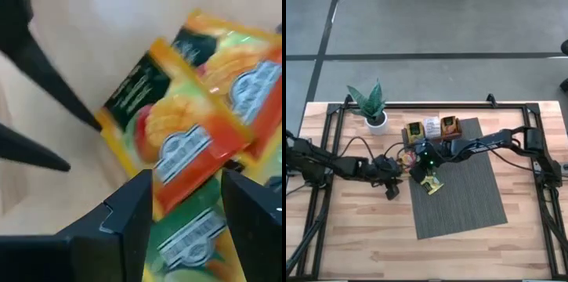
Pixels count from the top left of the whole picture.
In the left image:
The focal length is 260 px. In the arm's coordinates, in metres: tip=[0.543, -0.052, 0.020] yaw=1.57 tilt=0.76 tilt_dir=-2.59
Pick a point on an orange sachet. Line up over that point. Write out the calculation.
Orange sachet: pixel (197, 137)
Spot straight below the gripper: (201, 185)
Gap right in the picture ≈ 0.000 m
Gap up in the picture ≈ 0.023 m
Picture right, in the arm's axes = (cos(yaw), sin(yaw)) = (cos(1.57), sin(1.57)) = (0.001, 1.000)
Picture up, in the arm's axes = (-sin(yaw), cos(yaw)) = (-1.000, 0.001)
Move = gap right · picture right + gap up · picture up = 0.000 · (0.001, 1.000) + 0.023 · (-1.000, 0.001) = (-0.023, 0.000) m
New position = tip + move = (0.543, -0.052) + (-0.023, 0.000) = (0.520, -0.052) m
Distance to move = √((-0.023)² + 0.000²) = 0.023 m
Lined up already (within 0.02 m)? 0.023 ≥ 0.02, so no
